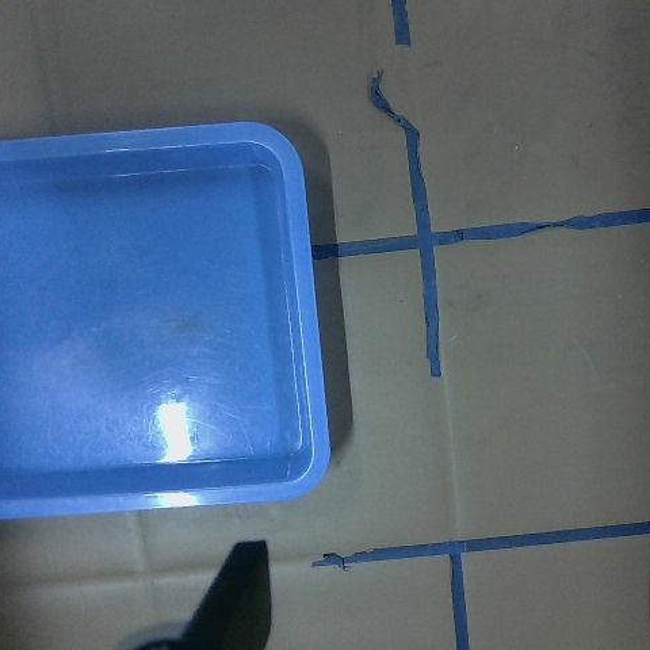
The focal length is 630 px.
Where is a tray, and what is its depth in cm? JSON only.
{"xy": [137, 318], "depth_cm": 46.5}
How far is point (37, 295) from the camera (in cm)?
46.2
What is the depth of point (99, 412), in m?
0.476
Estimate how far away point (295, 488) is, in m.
0.452
